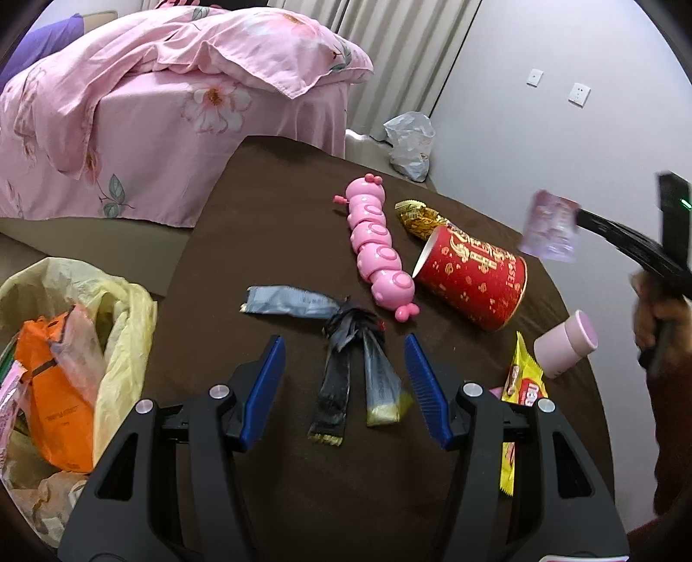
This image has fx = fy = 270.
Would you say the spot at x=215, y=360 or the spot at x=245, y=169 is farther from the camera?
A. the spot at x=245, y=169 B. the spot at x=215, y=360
A
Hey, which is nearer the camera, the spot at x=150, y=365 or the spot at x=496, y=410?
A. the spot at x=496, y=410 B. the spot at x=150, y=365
A
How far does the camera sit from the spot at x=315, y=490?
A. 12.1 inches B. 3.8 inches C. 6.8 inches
B
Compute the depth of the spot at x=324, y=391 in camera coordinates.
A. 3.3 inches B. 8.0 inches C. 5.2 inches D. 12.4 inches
C
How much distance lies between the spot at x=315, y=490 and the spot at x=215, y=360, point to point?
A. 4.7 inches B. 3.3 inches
B
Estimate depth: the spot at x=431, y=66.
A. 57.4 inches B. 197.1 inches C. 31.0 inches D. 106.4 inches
A
